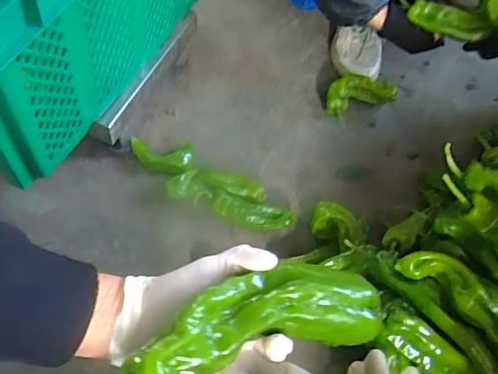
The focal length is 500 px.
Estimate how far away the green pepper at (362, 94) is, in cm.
94.4
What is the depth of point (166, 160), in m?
0.80
